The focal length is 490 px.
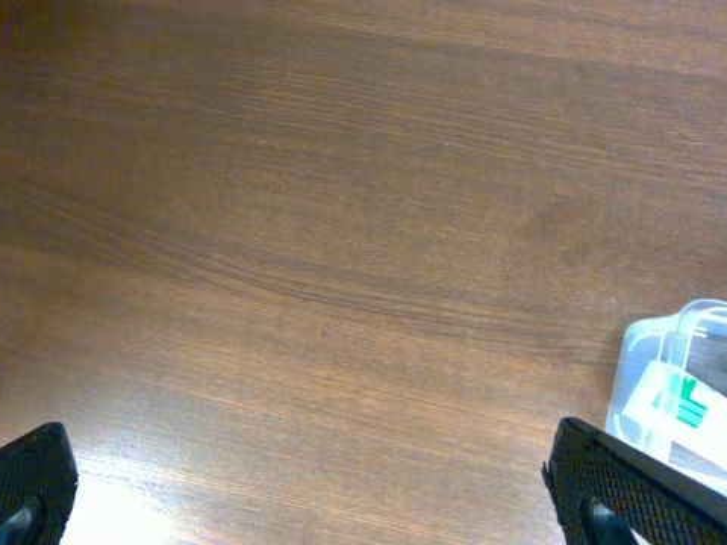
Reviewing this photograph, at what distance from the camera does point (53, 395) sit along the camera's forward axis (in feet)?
1.482

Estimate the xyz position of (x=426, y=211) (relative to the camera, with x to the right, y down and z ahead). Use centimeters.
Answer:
(5.7, -5.6, 46.2)

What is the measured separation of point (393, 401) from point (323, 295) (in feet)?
0.373

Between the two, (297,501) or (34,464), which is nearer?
(34,464)

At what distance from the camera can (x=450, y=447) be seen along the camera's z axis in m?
0.435

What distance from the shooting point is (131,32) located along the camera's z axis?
497mm

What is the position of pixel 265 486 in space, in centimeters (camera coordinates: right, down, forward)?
(-8.8, 19.3, 43.6)

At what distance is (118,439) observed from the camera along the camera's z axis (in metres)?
0.444

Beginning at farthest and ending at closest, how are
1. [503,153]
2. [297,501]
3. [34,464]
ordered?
[503,153]
[297,501]
[34,464]

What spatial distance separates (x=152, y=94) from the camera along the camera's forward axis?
0.487m

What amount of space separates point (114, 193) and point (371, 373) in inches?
12.26

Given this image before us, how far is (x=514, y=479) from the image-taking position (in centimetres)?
43.1

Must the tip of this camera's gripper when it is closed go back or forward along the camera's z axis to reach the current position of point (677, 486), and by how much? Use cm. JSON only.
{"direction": "back", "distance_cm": 2.4}

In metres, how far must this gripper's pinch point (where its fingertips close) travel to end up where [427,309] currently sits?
0.362

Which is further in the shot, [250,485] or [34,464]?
[250,485]

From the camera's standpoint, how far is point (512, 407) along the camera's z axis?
43.8cm

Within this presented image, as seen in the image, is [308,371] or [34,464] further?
[308,371]

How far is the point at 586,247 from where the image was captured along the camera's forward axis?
0.453m

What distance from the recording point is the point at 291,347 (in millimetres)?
450

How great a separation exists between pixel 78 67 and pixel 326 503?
19.92 inches

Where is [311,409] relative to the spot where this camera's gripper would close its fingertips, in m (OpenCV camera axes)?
(-0.038, 0.090, 0.348)

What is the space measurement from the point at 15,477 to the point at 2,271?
0.508 metres

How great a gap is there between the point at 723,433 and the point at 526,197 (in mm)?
236

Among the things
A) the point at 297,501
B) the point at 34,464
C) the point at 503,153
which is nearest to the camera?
the point at 34,464

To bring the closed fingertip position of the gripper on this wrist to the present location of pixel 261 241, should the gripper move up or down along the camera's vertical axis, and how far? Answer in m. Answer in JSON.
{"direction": "up", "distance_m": 0.064}

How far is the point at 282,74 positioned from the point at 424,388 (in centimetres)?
33.1

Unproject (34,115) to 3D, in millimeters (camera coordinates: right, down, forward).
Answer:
(-350, -167, 489)
